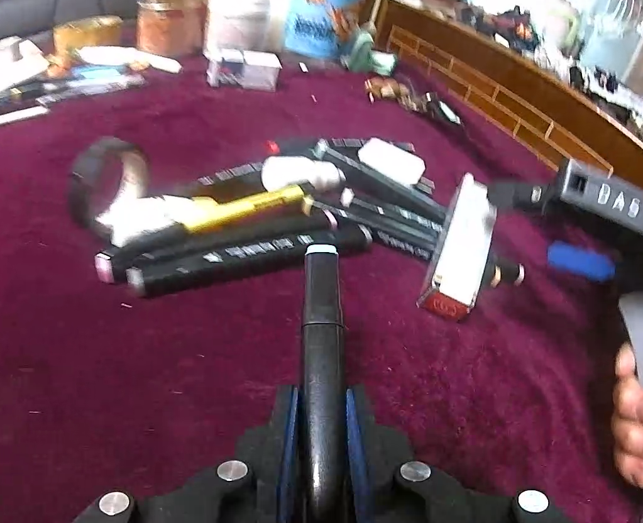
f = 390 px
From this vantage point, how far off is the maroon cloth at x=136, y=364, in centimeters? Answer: Roughly 17.0cm from the viewpoint.
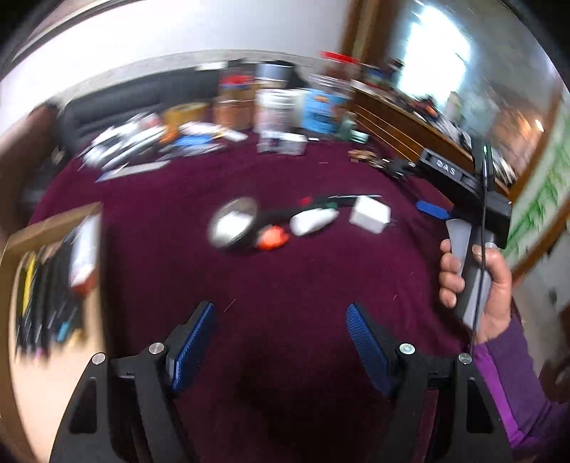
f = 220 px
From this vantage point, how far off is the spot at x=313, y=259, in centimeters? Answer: Roughly 24.4cm from the viewpoint.
